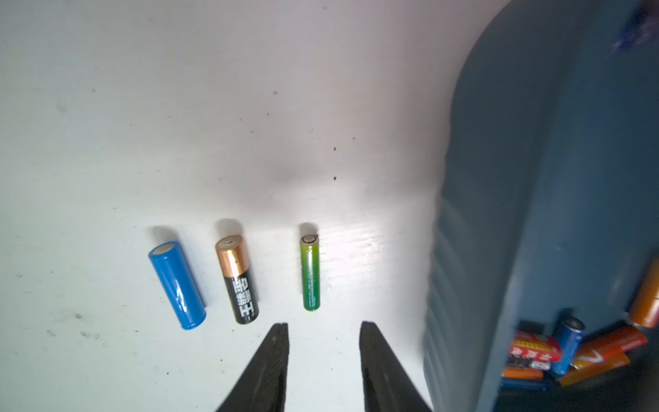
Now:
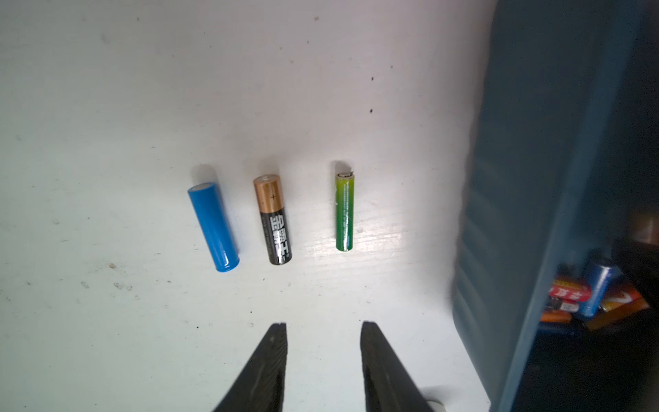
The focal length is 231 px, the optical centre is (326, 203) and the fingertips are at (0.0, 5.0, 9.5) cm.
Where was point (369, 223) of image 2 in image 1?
[337, 280]
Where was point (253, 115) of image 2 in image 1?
[214, 181]
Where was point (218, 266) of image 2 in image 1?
[183, 324]
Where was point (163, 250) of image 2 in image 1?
[128, 302]
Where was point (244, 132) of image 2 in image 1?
[206, 196]
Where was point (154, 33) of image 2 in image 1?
[110, 103]
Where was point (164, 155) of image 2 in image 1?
[125, 216]
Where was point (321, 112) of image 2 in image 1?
[283, 179]
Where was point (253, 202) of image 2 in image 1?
[219, 260]
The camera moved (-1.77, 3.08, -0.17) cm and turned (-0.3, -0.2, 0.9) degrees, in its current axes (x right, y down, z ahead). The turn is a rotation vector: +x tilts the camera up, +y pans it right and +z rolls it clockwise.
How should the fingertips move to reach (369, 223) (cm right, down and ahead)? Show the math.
Same point in image 1: (337, 280)
Lens distortion: small
Without the rotation = (337, 280) rotated by (0.3, 0.2, -0.9) degrees = (339, 278)
Parallax in y = 278 - 223 = 55 px
Pixels from centre = 278 - 203 = 75 px
Depth = (focal length × move down - pixels from centre × move ahead) / parallax = (231 × 3.08 - 75 × (-0.17)) / 55 = (711.48 - (-12.75)) / 55 = 724.23 / 55 = 13.2 cm
Right of the camera = (x - centre x) × depth / focal length = (369 - 326) × 13.2 / 231 = 2.5 cm
Down from the camera = (y - centre y) × depth / focal length = (223 - 203) × 13.2 / 231 = 1.1 cm
Offset = (right, down, depth) - fingertips = (2.5, 1.1, 13.2) - (0.0, 5.0, 9.5) = (2.5, -3.9, 3.7) cm
Between the fingers? no
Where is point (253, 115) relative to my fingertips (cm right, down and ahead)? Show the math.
Same point in image 1: (214, 181)
Lens distortion: small
Without the rotation = (214, 181) rotated by (0.3, 0.2, -0.9) degrees = (215, 182)
Parallax in y = 182 - 115 = 67 px
Pixels from centre = 182 - 203 = -21 px
Depth = (focal length × move down - pixels from centre × move ahead) / parallax = (231 × 3.08 - (-21) × (-0.17)) / 67 = (711.48 - 3.57) / 67 = 707.91 / 67 = 10.6 cm
Right of the camera ≈ -3.4 cm
Down from the camera ≈ -3.8 cm
Offset = (right, down, depth) - fingertips = (-3.4, -3.8, 10.6) - (0.0, 5.0, 9.5) = (-3.4, -8.8, 1.1) cm
Between the fingers? no
